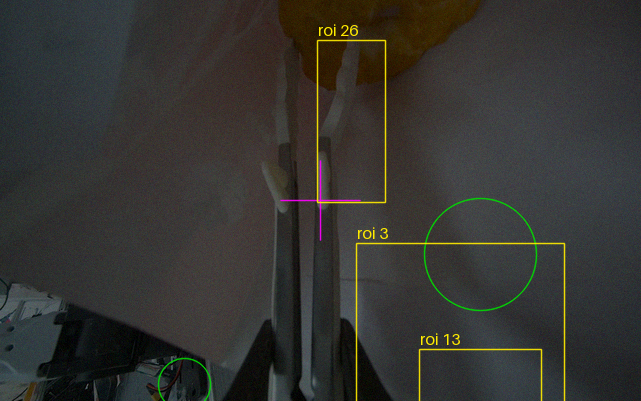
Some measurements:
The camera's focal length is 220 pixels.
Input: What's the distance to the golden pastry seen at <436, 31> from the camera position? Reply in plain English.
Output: Looks like 135 mm.
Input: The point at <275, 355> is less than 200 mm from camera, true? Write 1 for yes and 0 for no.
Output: 1
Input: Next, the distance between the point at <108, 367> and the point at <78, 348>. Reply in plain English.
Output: 39 mm
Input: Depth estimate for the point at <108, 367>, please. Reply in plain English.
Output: It's 265 mm away.
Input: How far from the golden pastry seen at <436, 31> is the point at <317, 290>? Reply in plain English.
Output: 156 mm or so.
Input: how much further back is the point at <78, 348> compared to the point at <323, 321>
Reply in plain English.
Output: by 176 mm
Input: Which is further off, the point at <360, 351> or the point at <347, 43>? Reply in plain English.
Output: It would be the point at <347, 43>.
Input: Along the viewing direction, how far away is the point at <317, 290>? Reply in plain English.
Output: About 85 mm.
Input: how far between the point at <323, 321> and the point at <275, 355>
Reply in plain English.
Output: About 19 mm apart.
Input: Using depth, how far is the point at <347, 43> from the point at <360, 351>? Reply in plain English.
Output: 148 mm or so.
